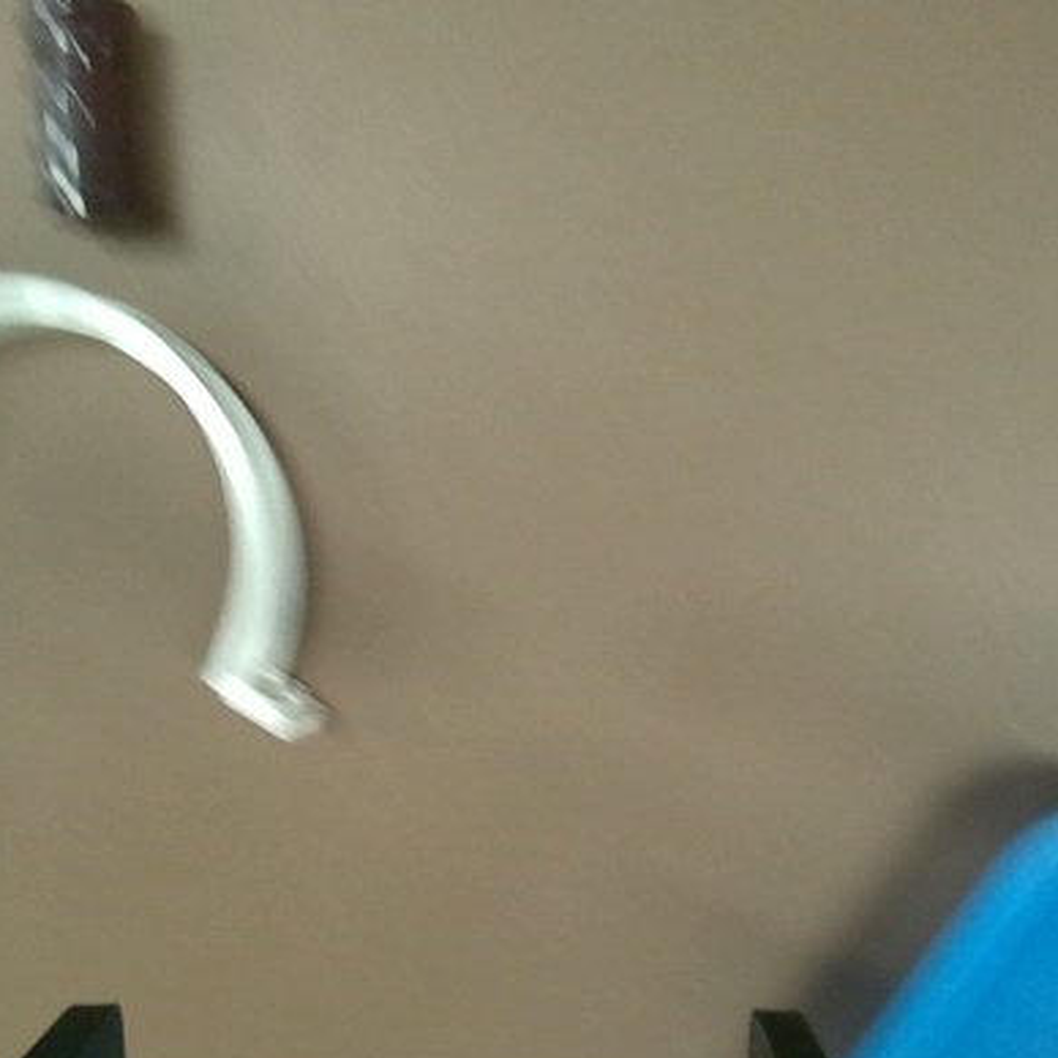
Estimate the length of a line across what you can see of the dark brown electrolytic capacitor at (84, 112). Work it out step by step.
True span ≈ 2.7 cm
Opposite edges: (36, 114), (134, 111)
Apparent span = √((134 − 36)² + (114 − 111)²) = 98 px
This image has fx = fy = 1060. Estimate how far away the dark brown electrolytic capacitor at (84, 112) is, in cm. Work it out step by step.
Distance = focal length × true span / apparent span = 1060 × 2.7 / 98 = 29.2 cm
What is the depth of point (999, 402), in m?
0.299
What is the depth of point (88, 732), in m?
0.363
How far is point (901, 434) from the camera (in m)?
0.305
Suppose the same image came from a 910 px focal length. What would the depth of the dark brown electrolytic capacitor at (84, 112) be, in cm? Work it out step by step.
Distance = focal length × true span / apparent span = 910 × 2.7 / 98 = 25.1 cm
